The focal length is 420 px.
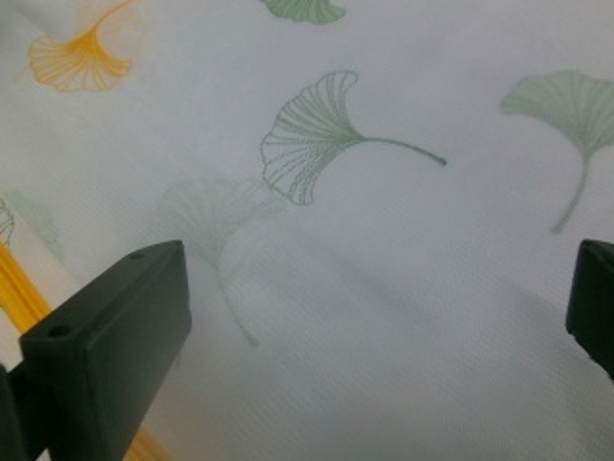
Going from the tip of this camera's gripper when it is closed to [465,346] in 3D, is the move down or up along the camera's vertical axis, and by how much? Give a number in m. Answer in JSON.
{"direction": "down", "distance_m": 0.025}

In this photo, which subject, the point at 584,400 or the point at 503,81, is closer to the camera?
the point at 584,400

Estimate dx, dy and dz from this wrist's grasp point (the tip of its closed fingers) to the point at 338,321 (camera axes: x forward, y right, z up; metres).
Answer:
(0.010, -0.008, -0.020)

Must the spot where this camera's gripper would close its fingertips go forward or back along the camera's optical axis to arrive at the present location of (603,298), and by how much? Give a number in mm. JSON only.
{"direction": "back", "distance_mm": 35}

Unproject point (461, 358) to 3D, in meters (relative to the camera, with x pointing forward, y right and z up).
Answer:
(0.111, 0.042, -0.035)

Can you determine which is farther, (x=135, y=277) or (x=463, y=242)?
(x=463, y=242)

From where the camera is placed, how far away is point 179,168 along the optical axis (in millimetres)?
155

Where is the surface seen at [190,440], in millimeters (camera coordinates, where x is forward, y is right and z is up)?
(117, -32, -58)

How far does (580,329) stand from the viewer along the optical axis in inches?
3.26

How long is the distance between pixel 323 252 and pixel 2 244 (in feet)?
0.384

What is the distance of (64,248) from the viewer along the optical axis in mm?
151

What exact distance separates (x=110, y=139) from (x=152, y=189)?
0.105 ft

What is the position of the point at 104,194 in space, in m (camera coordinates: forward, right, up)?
(0.156, -0.073, 0.013)

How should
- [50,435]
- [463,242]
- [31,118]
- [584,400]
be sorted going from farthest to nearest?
[31,118] > [463,242] > [584,400] > [50,435]

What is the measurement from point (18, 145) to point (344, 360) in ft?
0.509

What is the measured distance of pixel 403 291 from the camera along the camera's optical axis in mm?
121

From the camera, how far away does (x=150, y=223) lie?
0.147 meters

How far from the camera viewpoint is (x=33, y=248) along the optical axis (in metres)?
0.154

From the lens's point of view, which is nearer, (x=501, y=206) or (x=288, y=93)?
(x=501, y=206)

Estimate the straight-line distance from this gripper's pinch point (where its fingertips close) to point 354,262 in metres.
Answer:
0.017

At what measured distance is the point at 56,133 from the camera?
0.173m

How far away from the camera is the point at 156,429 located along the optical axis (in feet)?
0.395

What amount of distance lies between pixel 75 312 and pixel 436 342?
8.7 centimetres

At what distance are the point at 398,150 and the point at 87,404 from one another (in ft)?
0.372

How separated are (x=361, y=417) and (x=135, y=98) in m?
0.146

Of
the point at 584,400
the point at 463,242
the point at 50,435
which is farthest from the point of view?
the point at 463,242

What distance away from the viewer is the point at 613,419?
0.098 m
